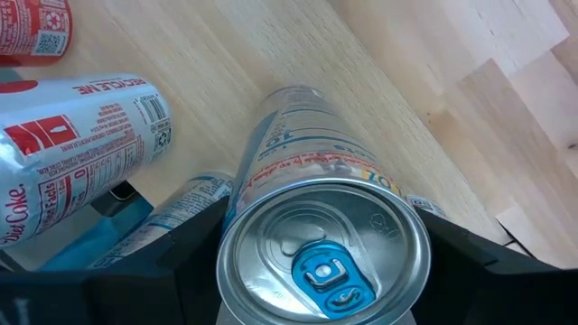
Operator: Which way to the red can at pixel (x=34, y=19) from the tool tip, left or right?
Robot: Left, that's it.
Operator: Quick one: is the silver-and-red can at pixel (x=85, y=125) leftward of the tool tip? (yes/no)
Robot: Yes.
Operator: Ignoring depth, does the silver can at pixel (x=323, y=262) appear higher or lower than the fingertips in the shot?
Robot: The silver can at pixel (x=323, y=262) is lower in the shot.
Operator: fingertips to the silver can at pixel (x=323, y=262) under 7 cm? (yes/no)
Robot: Yes.
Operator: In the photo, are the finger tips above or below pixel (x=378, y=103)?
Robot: In the photo, the finger tips are below pixel (x=378, y=103).
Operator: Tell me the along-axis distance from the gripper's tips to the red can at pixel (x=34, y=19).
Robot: About 9 cm.
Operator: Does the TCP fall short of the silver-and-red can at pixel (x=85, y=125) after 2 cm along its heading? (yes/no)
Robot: Yes.
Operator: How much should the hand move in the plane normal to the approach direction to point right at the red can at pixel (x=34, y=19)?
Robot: Move the gripper 15 cm to the left and 7 cm up.
